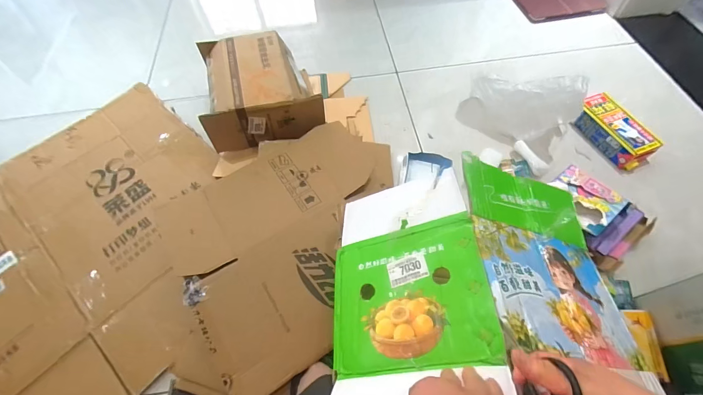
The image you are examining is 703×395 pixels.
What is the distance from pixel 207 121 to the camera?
75.1cm

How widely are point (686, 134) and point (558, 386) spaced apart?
96.5 centimetres

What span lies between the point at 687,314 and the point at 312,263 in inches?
24.96

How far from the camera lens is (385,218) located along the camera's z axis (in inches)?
22.20

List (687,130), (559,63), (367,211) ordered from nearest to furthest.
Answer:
(367,211) < (687,130) < (559,63)

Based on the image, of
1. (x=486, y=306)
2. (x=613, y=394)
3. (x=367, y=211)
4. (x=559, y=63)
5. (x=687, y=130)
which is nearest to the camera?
(x=613, y=394)

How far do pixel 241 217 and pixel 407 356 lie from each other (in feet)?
1.41

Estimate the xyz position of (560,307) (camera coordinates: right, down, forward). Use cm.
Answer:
(28.0, 14.8, 43.6)

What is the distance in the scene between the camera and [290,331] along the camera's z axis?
0.59 meters

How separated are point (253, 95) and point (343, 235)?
425 millimetres

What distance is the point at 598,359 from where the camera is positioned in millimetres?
408

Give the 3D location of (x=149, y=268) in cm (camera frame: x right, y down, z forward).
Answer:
(-41.9, 14.8, 67.3)

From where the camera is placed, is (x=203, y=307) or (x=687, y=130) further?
(x=687, y=130)

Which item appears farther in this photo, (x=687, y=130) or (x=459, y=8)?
(x=459, y=8)

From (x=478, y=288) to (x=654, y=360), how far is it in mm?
451

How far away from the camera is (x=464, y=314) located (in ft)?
1.31

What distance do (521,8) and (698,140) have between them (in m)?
0.67

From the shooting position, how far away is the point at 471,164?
0.51 meters

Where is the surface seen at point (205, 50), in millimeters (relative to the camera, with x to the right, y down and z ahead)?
(-405, -410, 902)

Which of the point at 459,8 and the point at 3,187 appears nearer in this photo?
the point at 3,187

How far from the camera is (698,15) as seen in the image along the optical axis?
1.07 meters

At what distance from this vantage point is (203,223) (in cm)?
67.7

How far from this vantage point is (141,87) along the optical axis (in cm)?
100.0
